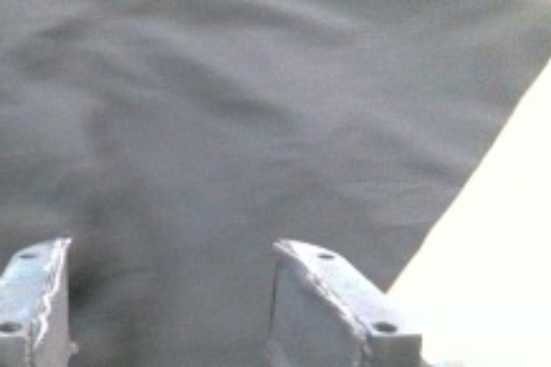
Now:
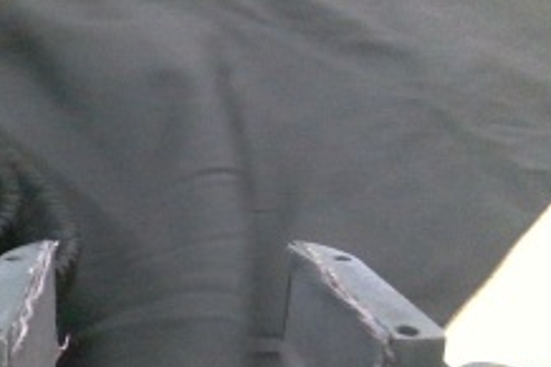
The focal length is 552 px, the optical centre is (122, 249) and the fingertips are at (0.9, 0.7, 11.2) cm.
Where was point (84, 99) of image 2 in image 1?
out of view
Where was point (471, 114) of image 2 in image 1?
[340, 172]
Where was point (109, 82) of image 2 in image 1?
[6, 158]
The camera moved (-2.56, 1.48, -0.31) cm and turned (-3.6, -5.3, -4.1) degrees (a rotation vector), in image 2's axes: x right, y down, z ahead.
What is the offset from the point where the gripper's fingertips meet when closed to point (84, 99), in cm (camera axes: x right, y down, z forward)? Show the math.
Same point in image 1: out of view, so can't triangulate
Depth by eye ~ 24.3 cm
Right of the camera = (x - centre x) * depth / focal length = (84 - 122) * 24.3 / 552 = -1.7 cm
Down from the camera = (y - centre y) * depth / focal length = (99 - 249) * 24.3 / 552 = -6.6 cm
From the fingertips = (right, down, depth) - fingertips = (-1.7, -6.6, 24.3) - (0.9, 0.7, 11.2) = (-2.6, -7.3, 13.1) cm
Between the fingers? no
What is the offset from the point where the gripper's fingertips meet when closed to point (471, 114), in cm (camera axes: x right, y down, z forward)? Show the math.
Same point in image 1: (340, 172)
Lens distortion: small
Without the rotation = (340, 172) rotated by (3.6, 5.3, 4.1) degrees = (411, 151)
Shift in x = 411 - 471 = -60 px
Pixels from centre = 411 - 122 = 289 px
Depth = (focal length * move right - pixels from centre * move ahead) / shift = (552 * (-2.56) - 289 * (-0.31)) / (-60) = (-1413.12 - (-89.59)) / (-60) = -1323.53 / (-60) = 22.1 cm
Right of the camera ~ 14.2 cm
Down from the camera ~ -5.5 cm
From the fingertips = (right, down, depth) - fingertips = (14.2, -5.5, 22.1) - (0.9, 0.7, 11.2) = (13.3, -6.2, 10.9) cm
Between the fingers? no
